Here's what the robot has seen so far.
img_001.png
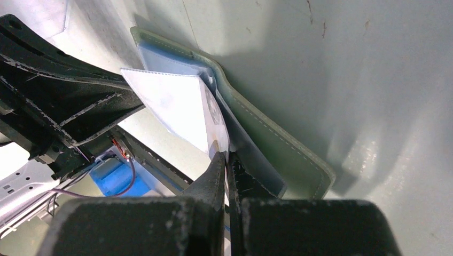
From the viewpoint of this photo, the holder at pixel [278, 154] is 13.3cm away.
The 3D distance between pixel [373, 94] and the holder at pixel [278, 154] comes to 6.5cm.
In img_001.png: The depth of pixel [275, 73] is 10.2cm.
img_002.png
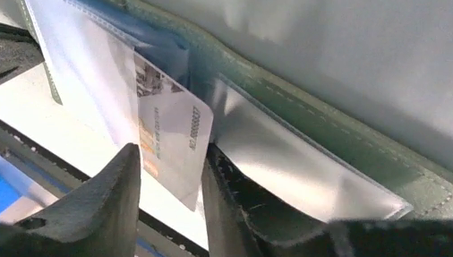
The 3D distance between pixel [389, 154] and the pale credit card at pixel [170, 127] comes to 6.6cm.
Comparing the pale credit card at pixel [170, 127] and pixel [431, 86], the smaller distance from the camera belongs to pixel [431, 86].
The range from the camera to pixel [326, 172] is 12.4cm.
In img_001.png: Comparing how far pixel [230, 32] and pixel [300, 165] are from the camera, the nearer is pixel [230, 32].
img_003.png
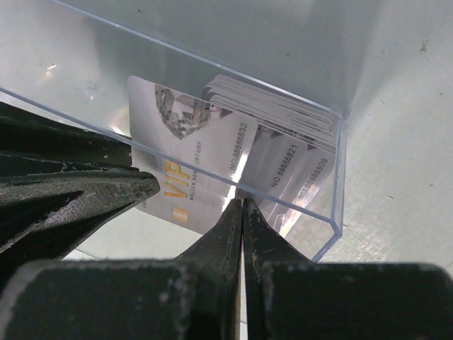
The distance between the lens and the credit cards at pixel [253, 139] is 12.1cm.
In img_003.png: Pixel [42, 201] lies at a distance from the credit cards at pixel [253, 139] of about 8.2cm.
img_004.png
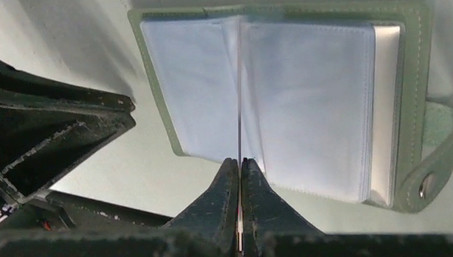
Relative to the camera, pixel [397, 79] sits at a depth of 14.5cm.
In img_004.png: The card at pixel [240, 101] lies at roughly 19.5cm from the camera.
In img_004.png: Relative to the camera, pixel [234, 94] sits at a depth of 19.5cm.
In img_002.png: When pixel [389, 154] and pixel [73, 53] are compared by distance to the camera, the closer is pixel [389, 154].
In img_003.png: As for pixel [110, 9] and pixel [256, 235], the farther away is pixel [110, 9].
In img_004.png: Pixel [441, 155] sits 14.5cm from the camera.
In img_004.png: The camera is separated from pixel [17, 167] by 22.2cm.
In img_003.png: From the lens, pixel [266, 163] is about 12.7cm away.
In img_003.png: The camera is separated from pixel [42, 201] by 11.9cm.
